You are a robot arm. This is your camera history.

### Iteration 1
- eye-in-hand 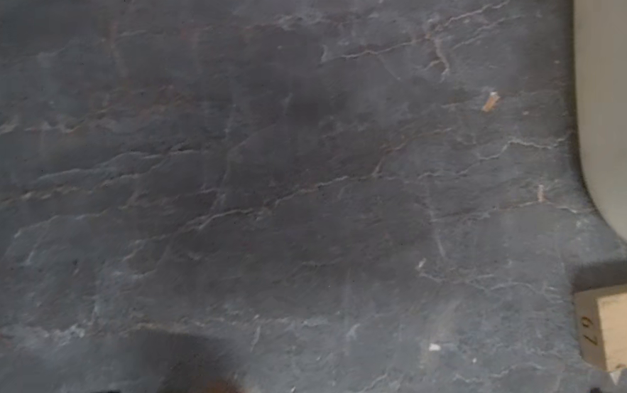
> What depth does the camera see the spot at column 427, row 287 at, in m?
0.174 m
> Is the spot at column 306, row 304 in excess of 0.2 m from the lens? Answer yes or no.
No
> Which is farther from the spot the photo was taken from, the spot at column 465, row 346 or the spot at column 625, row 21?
The spot at column 465, row 346

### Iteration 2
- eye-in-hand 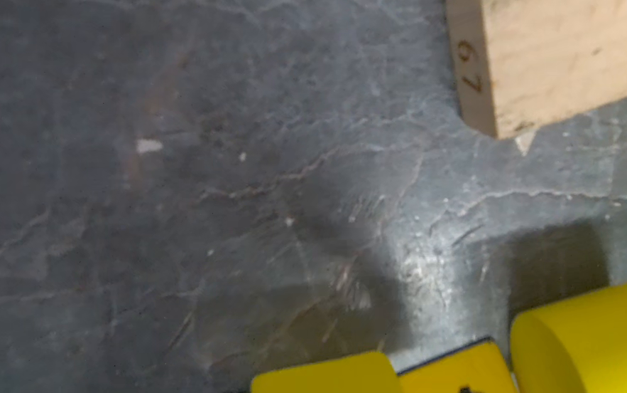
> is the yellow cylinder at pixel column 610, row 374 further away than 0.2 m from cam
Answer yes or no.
No
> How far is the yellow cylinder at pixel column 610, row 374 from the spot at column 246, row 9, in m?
0.095 m
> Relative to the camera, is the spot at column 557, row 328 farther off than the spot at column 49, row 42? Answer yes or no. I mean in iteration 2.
Yes

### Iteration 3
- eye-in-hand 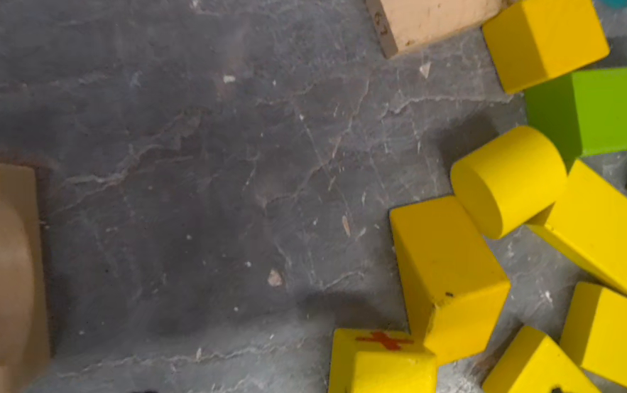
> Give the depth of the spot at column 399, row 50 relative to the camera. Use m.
0.168 m
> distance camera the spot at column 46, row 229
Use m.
0.160 m

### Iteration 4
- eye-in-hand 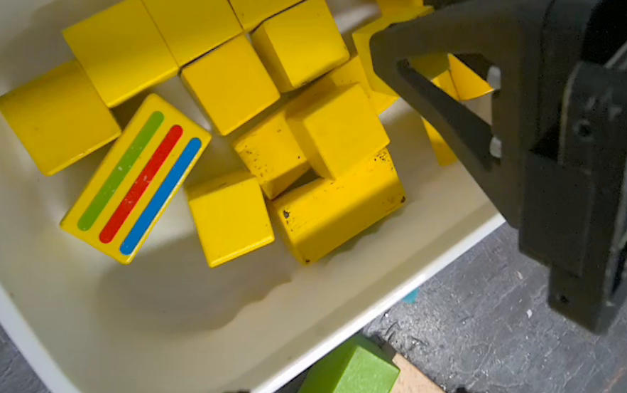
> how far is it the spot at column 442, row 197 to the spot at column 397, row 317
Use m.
0.074 m
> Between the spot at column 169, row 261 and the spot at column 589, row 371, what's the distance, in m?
0.277 m
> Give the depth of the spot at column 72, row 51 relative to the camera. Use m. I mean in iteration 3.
0.161 m

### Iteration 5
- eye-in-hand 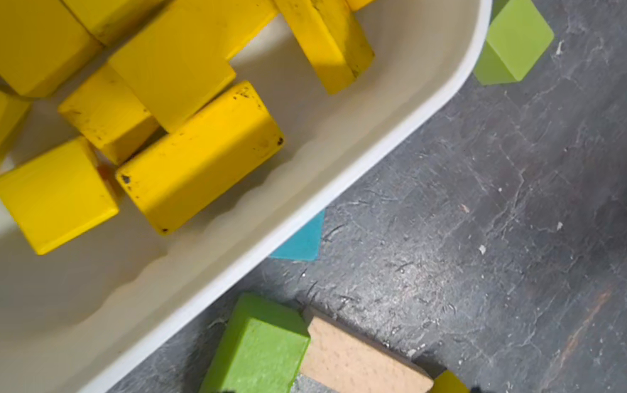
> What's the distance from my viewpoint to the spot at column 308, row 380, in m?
0.239 m
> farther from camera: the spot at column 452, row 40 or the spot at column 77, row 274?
The spot at column 77, row 274
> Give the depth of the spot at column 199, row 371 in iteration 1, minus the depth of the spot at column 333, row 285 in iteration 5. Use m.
-0.073 m
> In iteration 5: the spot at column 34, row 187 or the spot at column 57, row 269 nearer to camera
The spot at column 34, row 187
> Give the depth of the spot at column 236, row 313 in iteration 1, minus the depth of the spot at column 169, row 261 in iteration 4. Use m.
-0.059 m
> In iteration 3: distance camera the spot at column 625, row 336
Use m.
0.181 m
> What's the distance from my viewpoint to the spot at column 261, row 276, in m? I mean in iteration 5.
0.226 m
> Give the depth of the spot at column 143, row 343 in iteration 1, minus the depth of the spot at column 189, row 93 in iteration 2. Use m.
0.078 m
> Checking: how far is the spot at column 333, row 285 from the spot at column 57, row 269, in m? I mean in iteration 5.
0.117 m
